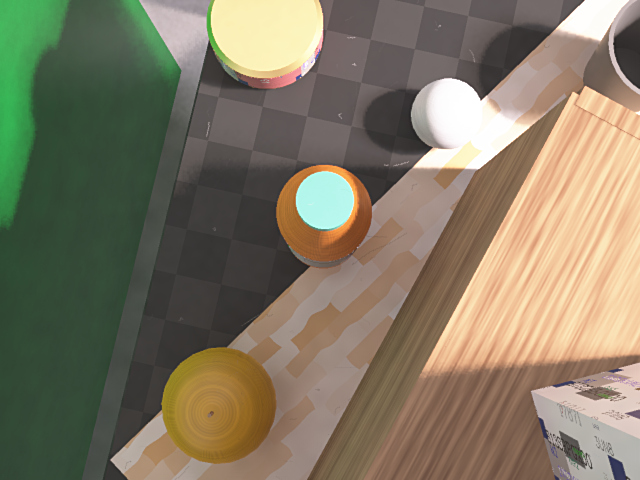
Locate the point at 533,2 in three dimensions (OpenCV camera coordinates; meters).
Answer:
(0.165, -0.184, 0.554)

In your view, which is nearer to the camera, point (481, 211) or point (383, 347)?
point (481, 211)

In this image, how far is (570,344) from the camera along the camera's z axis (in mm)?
324

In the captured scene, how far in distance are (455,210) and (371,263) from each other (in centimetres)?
7.4

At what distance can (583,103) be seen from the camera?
0.332m

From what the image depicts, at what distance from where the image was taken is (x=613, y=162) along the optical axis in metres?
0.330

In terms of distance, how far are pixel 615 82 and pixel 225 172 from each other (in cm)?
28.3

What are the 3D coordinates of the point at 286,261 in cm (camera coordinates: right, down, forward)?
(-2.5, 1.6, 53.8)

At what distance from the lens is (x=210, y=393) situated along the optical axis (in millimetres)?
460

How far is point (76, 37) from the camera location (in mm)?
809

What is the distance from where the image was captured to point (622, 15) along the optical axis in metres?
0.482

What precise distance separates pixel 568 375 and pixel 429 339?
6.5cm

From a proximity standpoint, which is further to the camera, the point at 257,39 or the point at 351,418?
the point at 257,39

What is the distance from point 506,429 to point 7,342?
653 mm

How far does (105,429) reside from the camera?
4.067 ft

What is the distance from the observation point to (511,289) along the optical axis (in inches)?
12.82

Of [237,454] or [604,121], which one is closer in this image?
[604,121]
